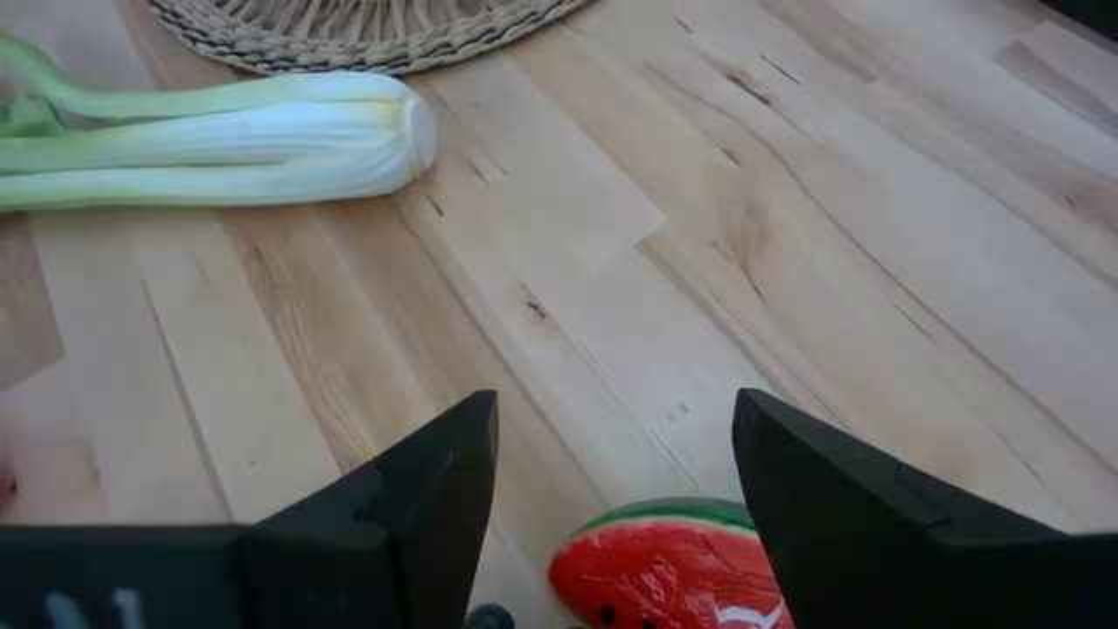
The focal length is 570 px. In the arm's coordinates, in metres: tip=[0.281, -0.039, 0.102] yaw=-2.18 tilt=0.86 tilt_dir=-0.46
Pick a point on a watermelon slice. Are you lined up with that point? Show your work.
Watermelon slice: pixel (673, 568)
Where the gripper would land if it went straight down: (644, 496)
Gap right in the image ≈ 0.008 m
Gap up in the image ≈ -0.021 m
Image right, in the arm's axes = (cos(yaw), sin(yaw)) = (cos(-2.18), sin(-2.18)) = (-0.572, -0.820)
Image up, in the arm's axes = (-sin(yaw), cos(yaw)) = (0.820, -0.572)
Move = gap right × image right + gap up × image up = 0.008 × (-0.572, -0.820) + (-0.021) × (0.820, -0.572) = (-0.022, 0.005) m
New position = tip + move = (0.281, -0.039) + (-0.022, 0.005) = (0.259, -0.034) m
Length of the move = √((-0.022)² + 0.005²) = 0.023 m
Lined up (within 0.02 m)? 0.023 ≥ 0.02, so no
